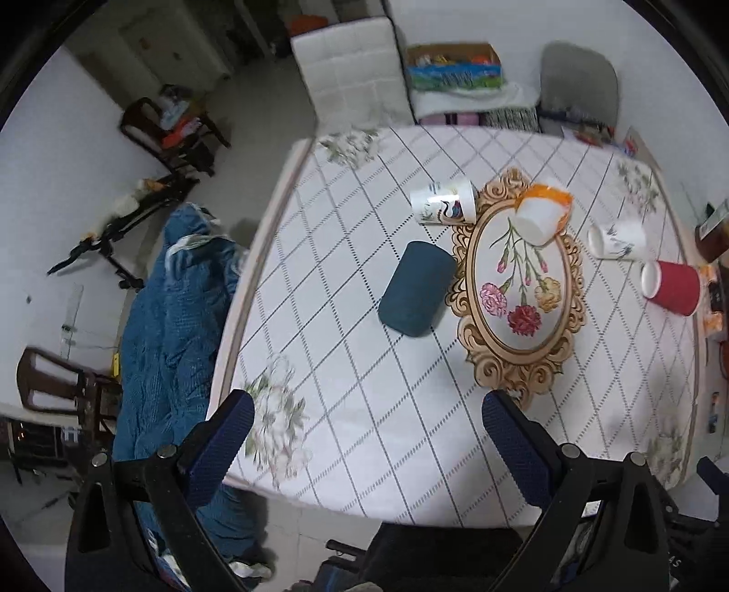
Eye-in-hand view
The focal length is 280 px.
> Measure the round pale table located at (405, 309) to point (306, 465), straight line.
can't see any round pale table
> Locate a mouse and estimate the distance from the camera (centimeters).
no mouse in this image
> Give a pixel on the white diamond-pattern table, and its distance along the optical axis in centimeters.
(365, 410), 34.7 cm
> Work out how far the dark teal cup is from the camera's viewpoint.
around 32.4 cm
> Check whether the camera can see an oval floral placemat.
yes
